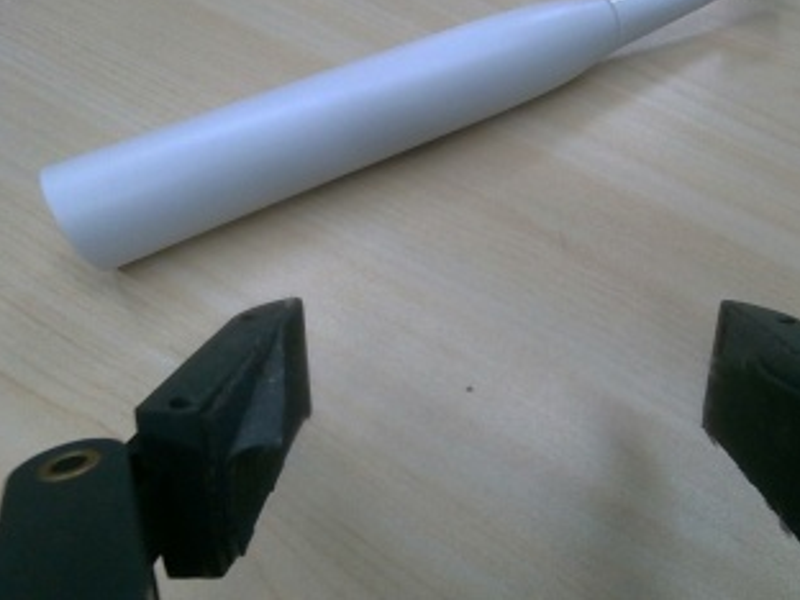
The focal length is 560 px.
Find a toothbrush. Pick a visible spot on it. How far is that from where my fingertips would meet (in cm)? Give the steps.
Where the fingertips would meet: at (499, 324), depth ≈ 11.2 cm
Toothbrush: at (337, 121), depth ≈ 13.6 cm
Ahead = object depth − fingertip depth = 13.6 − 11.2 = 2.4 cm
Right of the fingertips ≈ -3.8 cm
Down from the fingertips ≈ -4.8 cm
Distance = √(ahead² + right² + down²) = √(2.4² + (-3.8)² + (-4.8)²) = 6.6 cm
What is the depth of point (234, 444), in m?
0.067
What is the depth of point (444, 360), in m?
0.129
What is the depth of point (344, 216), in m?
0.145
